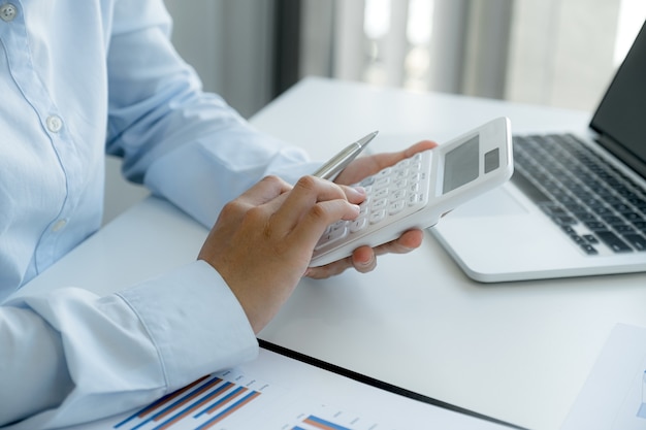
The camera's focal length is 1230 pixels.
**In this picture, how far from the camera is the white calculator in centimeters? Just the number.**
91.6

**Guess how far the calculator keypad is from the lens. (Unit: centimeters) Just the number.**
92.8

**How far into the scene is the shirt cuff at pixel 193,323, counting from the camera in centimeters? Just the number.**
83.7

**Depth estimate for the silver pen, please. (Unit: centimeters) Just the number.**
102.1

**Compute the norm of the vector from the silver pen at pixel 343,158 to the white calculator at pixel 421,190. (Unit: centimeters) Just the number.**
12.2

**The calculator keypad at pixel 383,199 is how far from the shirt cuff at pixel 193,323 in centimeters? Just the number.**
18.3

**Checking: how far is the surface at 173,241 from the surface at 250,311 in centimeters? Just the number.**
19.7

